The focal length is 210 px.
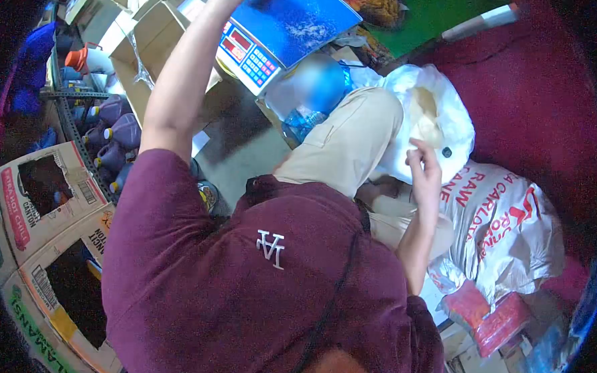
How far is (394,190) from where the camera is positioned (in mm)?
741

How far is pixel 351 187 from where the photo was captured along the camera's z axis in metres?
0.462

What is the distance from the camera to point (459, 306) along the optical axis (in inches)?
36.66

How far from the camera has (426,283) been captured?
113.2 centimetres

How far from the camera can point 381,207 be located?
69.3 centimetres

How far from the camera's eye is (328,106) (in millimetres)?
593

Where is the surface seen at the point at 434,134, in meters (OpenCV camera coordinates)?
(0.465, -0.187, 0.584)

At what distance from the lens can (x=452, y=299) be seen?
1.007 m

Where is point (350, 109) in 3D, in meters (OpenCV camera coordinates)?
(0.108, -0.163, 0.403)

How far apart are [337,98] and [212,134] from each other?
0.540m

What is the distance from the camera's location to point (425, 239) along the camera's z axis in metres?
0.321

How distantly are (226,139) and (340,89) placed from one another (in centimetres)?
49.5

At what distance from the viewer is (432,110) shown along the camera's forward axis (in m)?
0.592

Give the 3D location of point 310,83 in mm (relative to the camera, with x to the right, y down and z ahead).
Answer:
(34, -315, 575)
